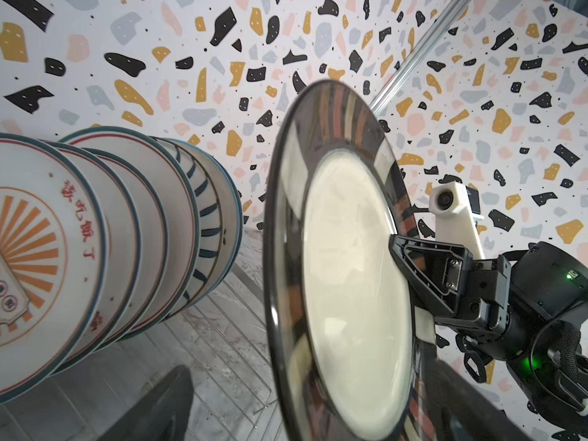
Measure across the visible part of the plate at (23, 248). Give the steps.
Real size ≈ 17.1 cm
Edges: (23, 137), (23, 391)
Size in the image = 391 - 137 = 254 px
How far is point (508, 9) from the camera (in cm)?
69.1
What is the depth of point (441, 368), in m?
0.09
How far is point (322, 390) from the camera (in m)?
0.11
